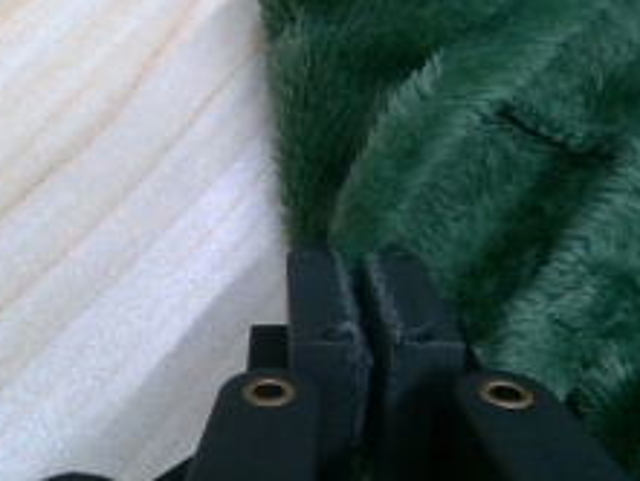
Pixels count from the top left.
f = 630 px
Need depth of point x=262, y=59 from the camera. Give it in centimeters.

Point x=262, y=59 sits about 13.9cm away.

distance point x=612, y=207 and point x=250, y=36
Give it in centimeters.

My estimate is 8.8cm.

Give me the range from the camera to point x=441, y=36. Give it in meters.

Roughly 0.095m.

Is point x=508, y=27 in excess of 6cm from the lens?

yes

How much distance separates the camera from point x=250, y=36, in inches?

5.6in.

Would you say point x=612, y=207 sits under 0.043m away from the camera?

no

